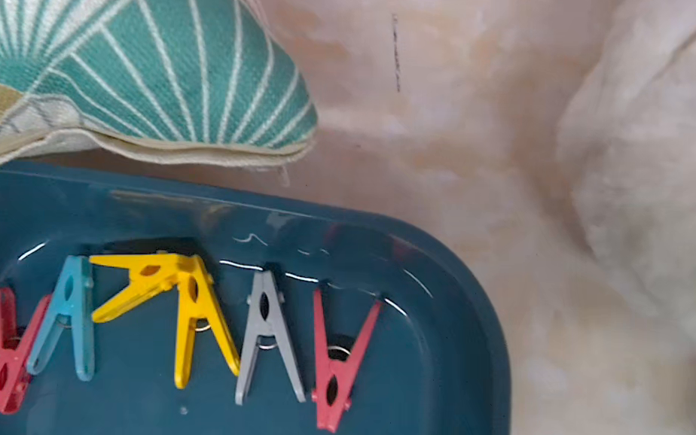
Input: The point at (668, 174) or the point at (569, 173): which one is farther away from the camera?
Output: the point at (569, 173)
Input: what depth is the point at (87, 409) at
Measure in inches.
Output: 8.8 inches
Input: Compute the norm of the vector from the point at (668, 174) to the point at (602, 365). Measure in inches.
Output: 4.1 inches
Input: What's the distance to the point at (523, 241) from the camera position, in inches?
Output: 10.0 inches
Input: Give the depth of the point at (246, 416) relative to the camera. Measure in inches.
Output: 8.9 inches
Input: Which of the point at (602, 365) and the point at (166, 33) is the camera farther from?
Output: the point at (602, 365)
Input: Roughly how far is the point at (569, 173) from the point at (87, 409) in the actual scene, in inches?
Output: 9.0 inches
